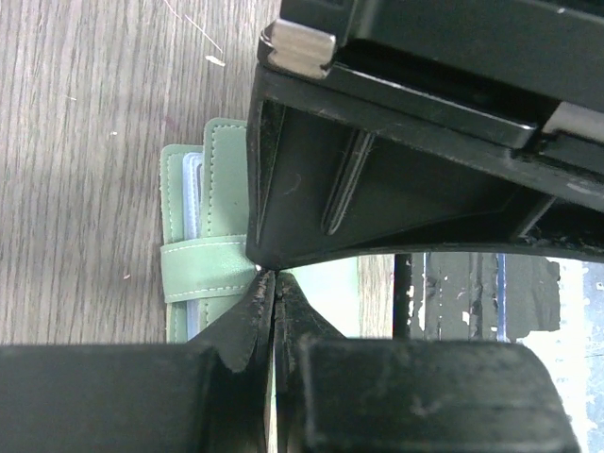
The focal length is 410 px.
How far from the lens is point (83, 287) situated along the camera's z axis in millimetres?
147

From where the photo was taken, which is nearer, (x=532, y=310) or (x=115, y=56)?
(x=115, y=56)

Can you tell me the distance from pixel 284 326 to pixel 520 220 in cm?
5.5

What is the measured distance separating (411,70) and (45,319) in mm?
146

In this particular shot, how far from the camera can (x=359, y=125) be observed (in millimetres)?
75

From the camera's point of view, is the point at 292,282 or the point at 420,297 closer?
the point at 292,282

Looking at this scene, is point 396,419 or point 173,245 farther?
point 173,245

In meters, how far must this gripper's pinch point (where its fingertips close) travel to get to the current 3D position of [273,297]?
0.04

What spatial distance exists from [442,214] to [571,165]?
1.35 inches

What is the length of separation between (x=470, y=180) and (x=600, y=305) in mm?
232

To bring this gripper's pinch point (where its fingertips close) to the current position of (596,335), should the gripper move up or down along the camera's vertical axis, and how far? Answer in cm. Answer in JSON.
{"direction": "down", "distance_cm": 4.8}

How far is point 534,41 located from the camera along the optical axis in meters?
0.05

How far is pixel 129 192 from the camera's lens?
6.17 inches

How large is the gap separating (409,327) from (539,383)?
0.593 ft

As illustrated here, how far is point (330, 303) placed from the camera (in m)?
0.17

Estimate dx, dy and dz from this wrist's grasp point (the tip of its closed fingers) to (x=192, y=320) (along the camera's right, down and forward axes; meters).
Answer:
(-0.029, 0.016, 0.001)

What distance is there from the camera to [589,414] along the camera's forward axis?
250mm

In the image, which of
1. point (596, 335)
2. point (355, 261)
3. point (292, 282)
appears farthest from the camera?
point (596, 335)

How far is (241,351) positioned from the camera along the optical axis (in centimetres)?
7.4

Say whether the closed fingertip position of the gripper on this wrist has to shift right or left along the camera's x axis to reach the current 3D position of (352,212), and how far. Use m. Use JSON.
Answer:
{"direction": "right", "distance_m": 0.025}

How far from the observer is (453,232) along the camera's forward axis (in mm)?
98

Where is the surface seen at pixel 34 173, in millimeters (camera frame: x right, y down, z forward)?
(-98, -20, 144)

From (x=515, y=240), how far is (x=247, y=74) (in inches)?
5.33

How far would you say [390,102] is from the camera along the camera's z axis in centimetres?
7.1

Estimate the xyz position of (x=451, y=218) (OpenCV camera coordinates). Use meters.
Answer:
(0.035, -0.002, 0.099)

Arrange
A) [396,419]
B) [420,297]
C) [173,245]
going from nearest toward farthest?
[396,419]
[173,245]
[420,297]

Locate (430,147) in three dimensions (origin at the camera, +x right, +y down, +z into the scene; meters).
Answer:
(0.023, -0.014, 0.074)
